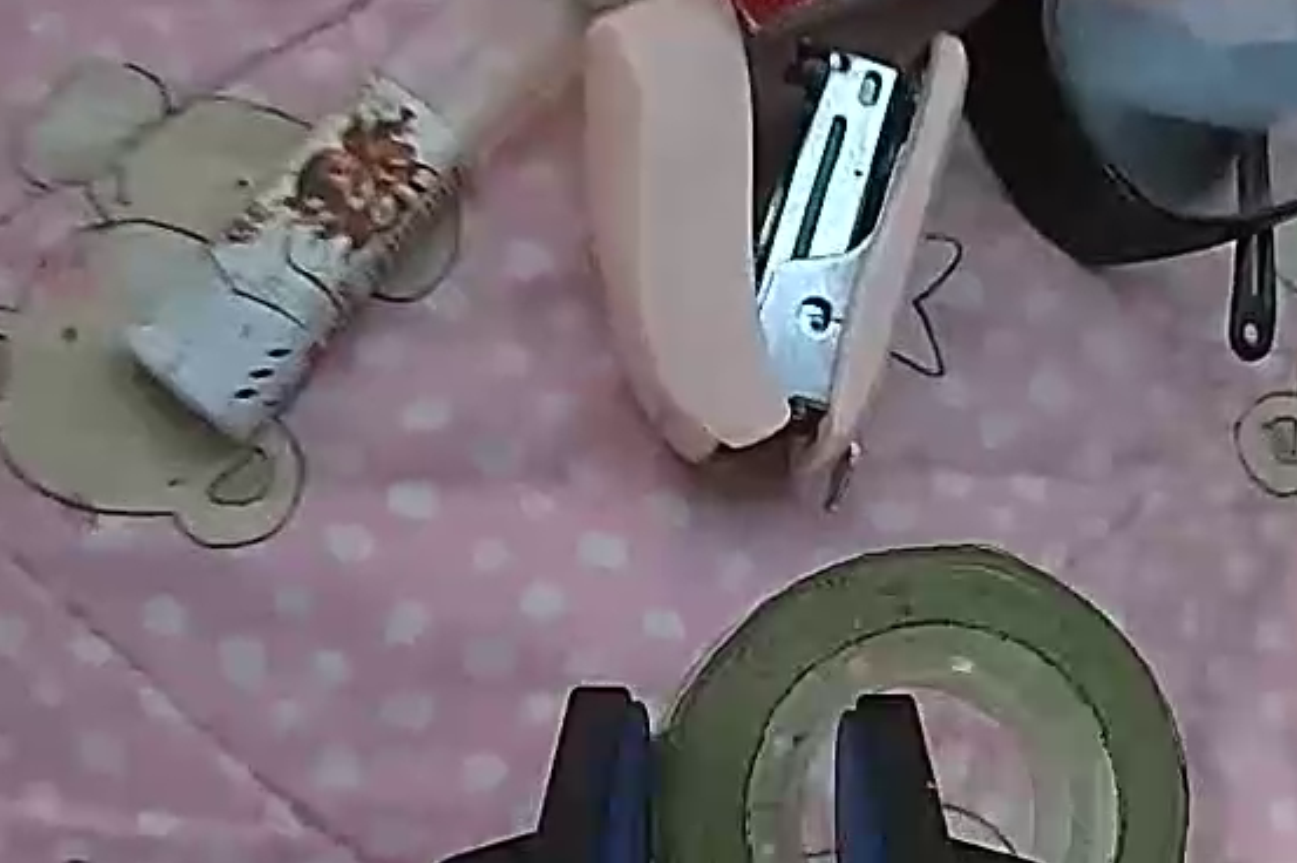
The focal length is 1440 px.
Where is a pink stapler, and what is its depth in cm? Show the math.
Location: (756, 310)
Edge pixels: (586, 184), (912, 273)
Apparent span = sqrt((912 - 586)**2 + (273 - 184)**2) = 338 px
True span ~ 4.1 cm
Distance from the camera = focal length * true span / apparent span = 1440 * 4.1 / 338 = 17.5 cm
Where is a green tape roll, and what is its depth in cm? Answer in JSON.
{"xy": [976, 629], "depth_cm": 12.4}
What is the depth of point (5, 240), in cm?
16.8
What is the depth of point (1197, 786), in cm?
18.1
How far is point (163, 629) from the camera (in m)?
0.159
